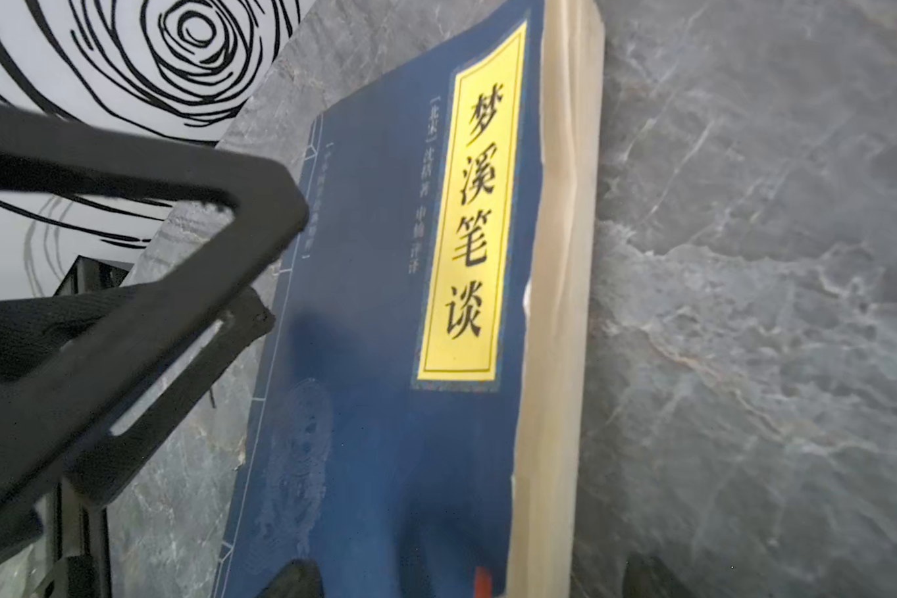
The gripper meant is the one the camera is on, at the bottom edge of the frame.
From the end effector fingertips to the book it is twenty-nine millimetres.
